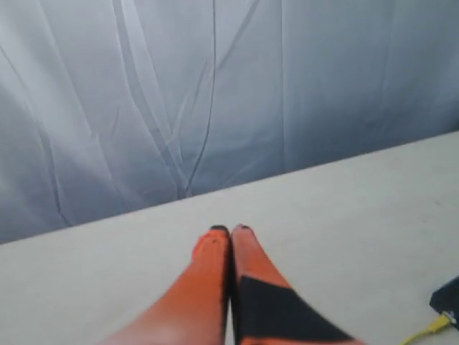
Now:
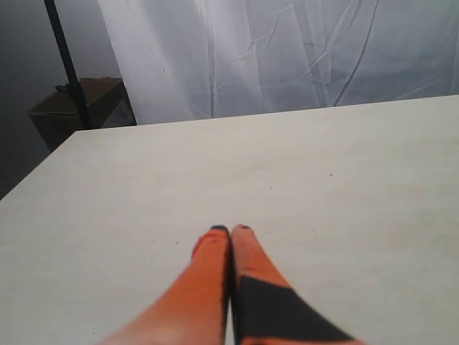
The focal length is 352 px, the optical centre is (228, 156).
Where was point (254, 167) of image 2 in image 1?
[107, 309]
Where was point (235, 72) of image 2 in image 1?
[79, 164]
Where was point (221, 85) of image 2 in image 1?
[64, 178]
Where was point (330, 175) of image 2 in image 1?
hidden
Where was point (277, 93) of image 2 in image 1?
[130, 177]
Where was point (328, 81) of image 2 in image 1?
[180, 161]
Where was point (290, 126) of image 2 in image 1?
[145, 234]
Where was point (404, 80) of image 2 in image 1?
[246, 153]
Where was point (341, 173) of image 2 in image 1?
hidden
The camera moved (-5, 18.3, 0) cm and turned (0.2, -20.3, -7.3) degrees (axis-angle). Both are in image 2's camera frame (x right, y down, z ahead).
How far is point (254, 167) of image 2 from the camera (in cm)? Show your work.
In image 1: (107, 309)
Lens distortion: small
Corrected for the turn = (107, 309) rotated by (-0.2, 20.3, 7.3) degrees = (219, 293)
Parallax in y = 293 - 167 = 126 px
Pixels from centre = 293 - 156 = 137 px
Depth = (focal length · move down - pixels from centre · move ahead) / parallax = (352 · 18.3 - 137 · 0) / 126 = (6441.6 - 0) / 126 = 6441.6 / 126 = 51.1 cm
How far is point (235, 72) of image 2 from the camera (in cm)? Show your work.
In image 1: (79, 164)
Lens distortion: small
Corrected for the turn = (79, 164) rotated by (-0.2, 20.3, 7.3) degrees = (212, 155)
Parallax in y = 155 - 72 = 83 px
Pixels from centre = 155 - 156 = -1 px
Depth = (focal length · move down - pixels from centre · move ahead) / parallax = (352 · 18.3 - (-1) · 0) / 83 = (6441.6 - 0) / 83 = 6441.6 / 83 = 77.6 cm
